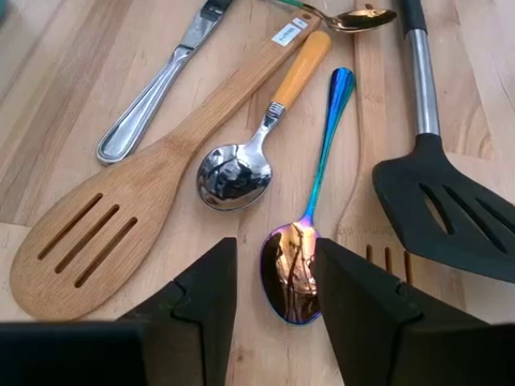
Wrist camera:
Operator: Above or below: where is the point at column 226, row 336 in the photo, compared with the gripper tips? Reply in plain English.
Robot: In the photo, the point at column 226, row 336 is below the gripper tips.
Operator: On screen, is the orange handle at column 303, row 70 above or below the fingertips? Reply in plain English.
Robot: The orange handle at column 303, row 70 appears above the fingertips in the picture.
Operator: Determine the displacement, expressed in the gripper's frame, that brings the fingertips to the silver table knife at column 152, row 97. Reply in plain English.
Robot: The TCP reaches the silver table knife at column 152, row 97 after a tool-frame translation of 7.3 cm left, 3.8 cm up and 14.4 cm forward.
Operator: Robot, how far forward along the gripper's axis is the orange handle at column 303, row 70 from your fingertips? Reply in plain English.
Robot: In the pointing direction, the distance still to close between the jaws and the orange handle at column 303, row 70 is 17.9 cm.
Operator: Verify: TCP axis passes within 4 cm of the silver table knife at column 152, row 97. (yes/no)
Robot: No
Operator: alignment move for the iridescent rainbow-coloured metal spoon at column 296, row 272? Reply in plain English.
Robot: Centering the claw on the iridescent rainbow-coloured metal spoon at column 296, row 272 means moving it 1.5 cm right and 4.0 cm down.
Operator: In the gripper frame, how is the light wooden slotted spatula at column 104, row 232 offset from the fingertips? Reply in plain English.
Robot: The hand-frame displacement from the fingertips to the light wooden slotted spatula at column 104, row 232 is 8.4 cm left, 2.4 cm down and 6.6 cm forward.
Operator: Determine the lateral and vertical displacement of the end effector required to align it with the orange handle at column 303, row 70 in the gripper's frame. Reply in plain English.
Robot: In the plane perpendicular to the gripper's axis, the tool must move to align with the orange handle at column 303, row 70 by 3.1 cm right and 5.5 cm up.
